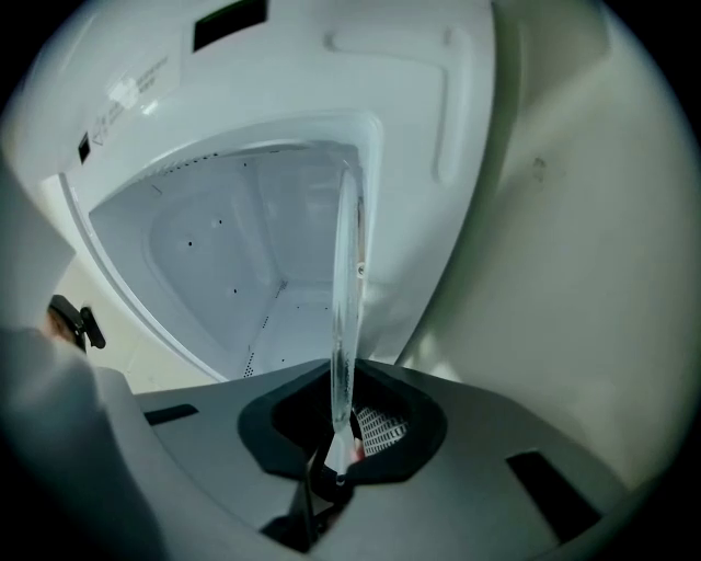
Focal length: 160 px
How far from the camera would you say point x=226, y=310 is? Give it in cm. A rough figure will do.
Answer: 23
how far away is point x=330, y=235 from the camera in this shot
Give it in cm. A rough figure will do.
Answer: 33
Estimate how far from the lens point x=248, y=308 is. Give it in cm. A rough figure will do.
Answer: 28
Less than 45cm from the camera: is that where point x=205, y=260 is? Answer yes or no.
Answer: Yes
In this picture, how far from the camera is point x=215, y=295? Give it in cm. A rough figure will do.
Answer: 20
Need to know the nearer one: point x=312, y=209 or point x=337, y=385.
Answer: point x=337, y=385
Measure point x=226, y=310 to point x=248, y=308, straight line. Give it in cm. A rough figure will do.
Answer: 6
Give me the direct distance from point x=312, y=209 to point x=330, y=235. Give it in cm. A rough figure will do.
Answer: 6
